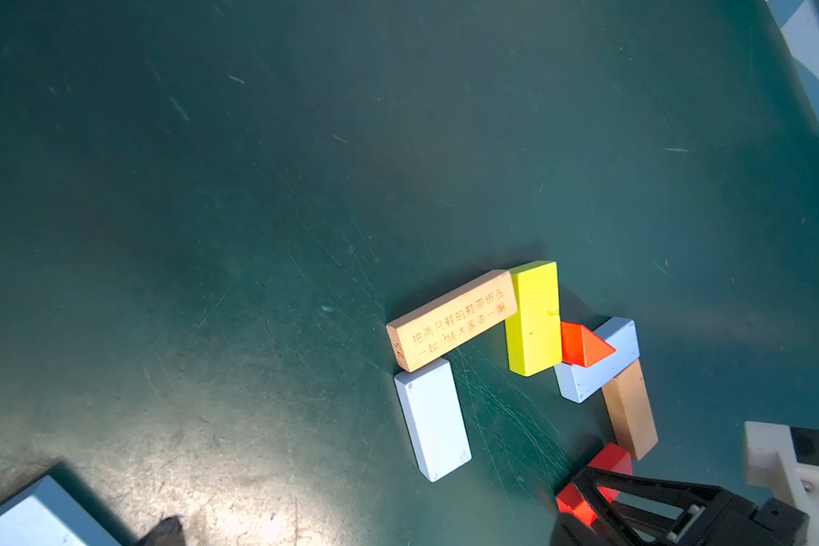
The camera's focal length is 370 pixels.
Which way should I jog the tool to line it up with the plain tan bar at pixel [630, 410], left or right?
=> right
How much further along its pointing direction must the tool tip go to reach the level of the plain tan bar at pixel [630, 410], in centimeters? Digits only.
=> 13.2
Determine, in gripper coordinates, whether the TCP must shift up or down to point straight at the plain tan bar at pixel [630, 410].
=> down
